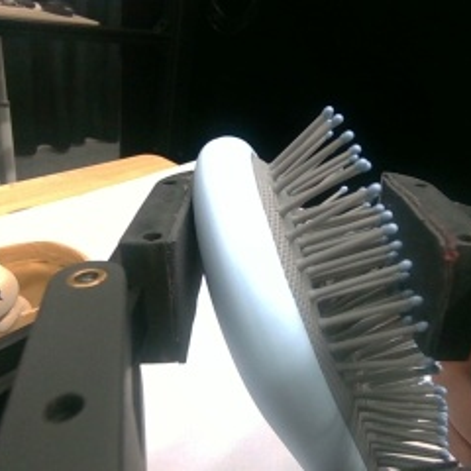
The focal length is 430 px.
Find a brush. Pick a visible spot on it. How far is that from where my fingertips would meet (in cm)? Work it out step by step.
Where the fingertips would meet: at (288, 217), depth ≈ 10.8 cm
Brush: at (307, 271), depth ≈ 9.5 cm
Forward = object depth − fingertip depth = 9.5 − 10.8 = -1.3 cm
Right of the fingertips ≈ 0.4 cm
Down from the fingertips ≈ 1.3 cm
Distance = √(forward² + right² + down²) = √((-1.3)² + 0.4² + 1.3²) = 1.9 cm
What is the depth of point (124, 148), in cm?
153.4
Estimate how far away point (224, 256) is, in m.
0.087
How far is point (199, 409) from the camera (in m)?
0.269
